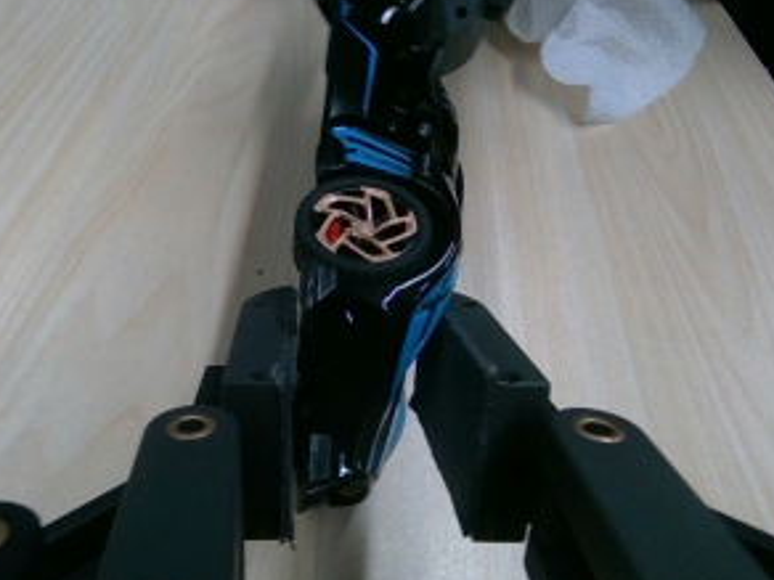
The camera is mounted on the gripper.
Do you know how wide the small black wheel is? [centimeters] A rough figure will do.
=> 2 cm
